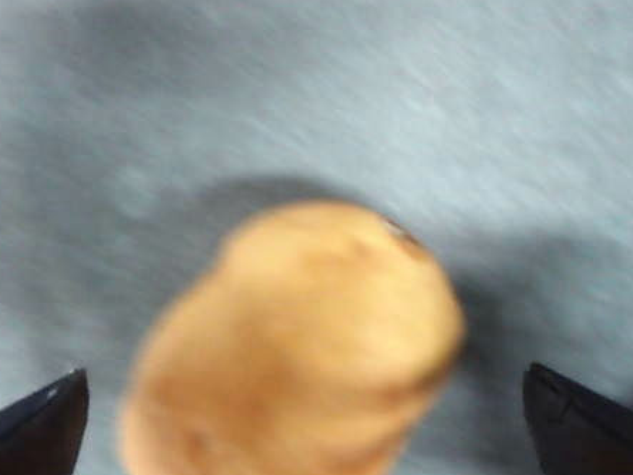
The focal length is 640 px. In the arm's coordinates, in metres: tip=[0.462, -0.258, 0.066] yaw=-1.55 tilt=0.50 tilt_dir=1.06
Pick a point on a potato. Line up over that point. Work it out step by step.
Potato: pixel (289, 384)
Where the gripper would land: (307, 388)
Offset right in the image ≈ -0.003 m
Offset up in the image ≈ 0.001 m
Image right, in the arm's axes = (cos(yaw), sin(yaw)) = (cos(-1.55), sin(-1.55)) = (0.021, -1.000)
Image up, in the arm's axes = (-sin(yaw), cos(yaw)) = (1.000, 0.021)
Move = offset right × image right + offset up × image up = -0.003 × (0.021, -1.000) + 0.001 × (1.000, 0.021) = (0.001, 0.003) m
Target = tip + move = (0.462, -0.258) + (0.001, 0.003) = (0.463, -0.255) m
Distance to move = √(0.001² + 0.003²) = 0.003 m
Lined up to begin with (within 0.02 m)? 0.003 < 0.02, so yes
